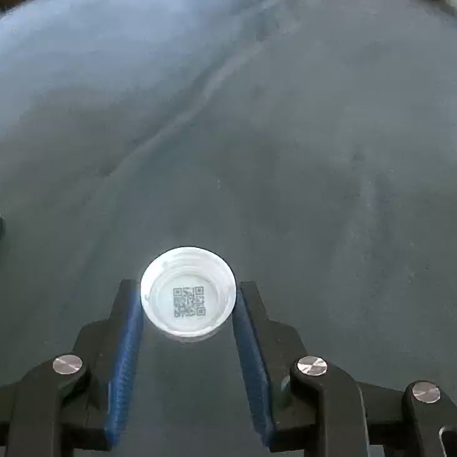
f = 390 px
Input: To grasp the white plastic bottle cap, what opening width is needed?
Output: Approximately 1.2 inches.
